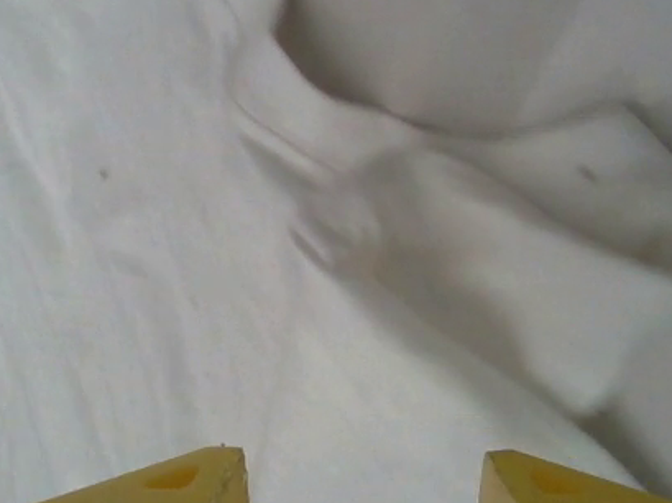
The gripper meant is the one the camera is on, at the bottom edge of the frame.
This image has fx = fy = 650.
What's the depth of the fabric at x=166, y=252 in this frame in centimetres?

Close to 26.3 cm.

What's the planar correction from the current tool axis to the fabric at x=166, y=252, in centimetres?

The in-plane displacement from the gripper axis to the fabric at x=166, y=252 amounts to 8.0 cm to the left and 4.8 cm down.

